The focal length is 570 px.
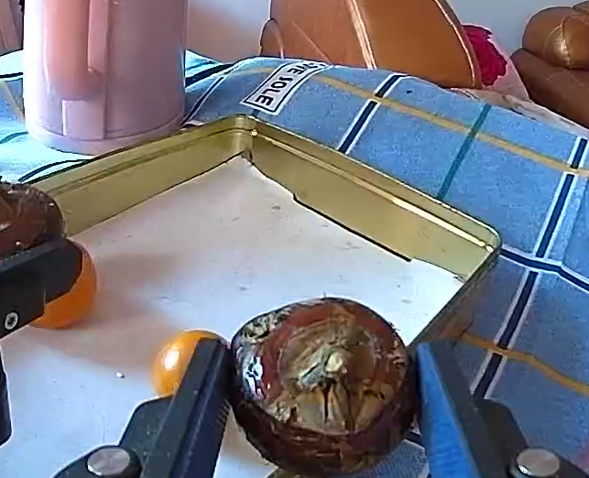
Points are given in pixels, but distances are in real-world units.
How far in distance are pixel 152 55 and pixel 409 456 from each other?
31.6cm

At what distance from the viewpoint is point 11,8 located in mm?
1990

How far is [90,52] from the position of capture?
0.343m

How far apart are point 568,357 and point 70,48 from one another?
0.333 meters

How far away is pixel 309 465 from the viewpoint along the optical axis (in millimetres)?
102

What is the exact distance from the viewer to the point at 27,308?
140mm

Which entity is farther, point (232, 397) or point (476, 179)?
point (476, 179)

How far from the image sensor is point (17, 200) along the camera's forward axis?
15.7 cm

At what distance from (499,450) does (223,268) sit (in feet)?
0.765

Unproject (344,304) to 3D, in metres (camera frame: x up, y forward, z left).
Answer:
(-0.014, 0.119, -0.011)

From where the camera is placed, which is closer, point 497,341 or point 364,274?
point 497,341

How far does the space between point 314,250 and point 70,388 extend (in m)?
0.160

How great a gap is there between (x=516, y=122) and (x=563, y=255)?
0.363 feet

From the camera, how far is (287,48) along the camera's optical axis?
1.752 metres

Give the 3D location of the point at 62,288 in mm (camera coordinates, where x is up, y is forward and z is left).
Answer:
(-16, 159, 70)

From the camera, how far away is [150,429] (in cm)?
8.7

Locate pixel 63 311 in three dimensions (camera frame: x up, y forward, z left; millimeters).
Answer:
(-33, 234, 103)

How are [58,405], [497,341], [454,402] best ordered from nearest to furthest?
[454,402] → [58,405] → [497,341]

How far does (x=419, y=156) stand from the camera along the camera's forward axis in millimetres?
378

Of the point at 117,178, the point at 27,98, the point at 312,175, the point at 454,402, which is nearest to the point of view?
the point at 454,402

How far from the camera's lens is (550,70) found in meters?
2.125

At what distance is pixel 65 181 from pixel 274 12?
5.918ft

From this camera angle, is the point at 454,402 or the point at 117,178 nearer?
the point at 454,402
